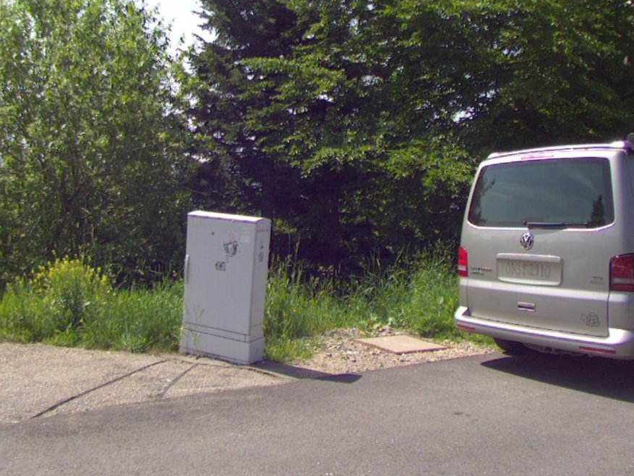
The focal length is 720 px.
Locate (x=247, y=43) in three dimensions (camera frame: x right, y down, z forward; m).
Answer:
(-1.36, -3.64, 13.75)

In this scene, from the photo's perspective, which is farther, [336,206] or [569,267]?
[336,206]

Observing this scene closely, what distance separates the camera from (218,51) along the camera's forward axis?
47.6 feet

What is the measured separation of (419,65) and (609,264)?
630 centimetres

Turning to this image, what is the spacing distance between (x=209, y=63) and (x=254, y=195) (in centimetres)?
313

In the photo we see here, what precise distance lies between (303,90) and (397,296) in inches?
178

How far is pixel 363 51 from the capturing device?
15829 mm

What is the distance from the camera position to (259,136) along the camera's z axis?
531 inches

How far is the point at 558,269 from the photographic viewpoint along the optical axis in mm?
6306

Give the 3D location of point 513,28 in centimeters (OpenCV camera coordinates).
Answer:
(261, -270, 988)

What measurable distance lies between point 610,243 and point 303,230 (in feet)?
25.3

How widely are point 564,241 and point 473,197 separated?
3.61 ft

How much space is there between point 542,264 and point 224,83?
29.9 feet

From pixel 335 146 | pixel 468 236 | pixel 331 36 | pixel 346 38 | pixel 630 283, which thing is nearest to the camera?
pixel 630 283

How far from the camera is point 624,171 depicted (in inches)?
234

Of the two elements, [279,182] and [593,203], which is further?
[279,182]

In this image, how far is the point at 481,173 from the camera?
7.04 meters

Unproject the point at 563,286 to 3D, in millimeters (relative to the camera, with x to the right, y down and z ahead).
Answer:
(1995, 371, 6214)

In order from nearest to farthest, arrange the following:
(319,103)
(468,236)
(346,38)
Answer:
(468,236) < (319,103) < (346,38)

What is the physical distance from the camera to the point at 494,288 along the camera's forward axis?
6666mm

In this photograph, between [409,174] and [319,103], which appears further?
[319,103]

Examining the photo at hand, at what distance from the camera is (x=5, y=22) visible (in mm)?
10470

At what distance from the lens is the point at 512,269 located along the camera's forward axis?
6.70 meters
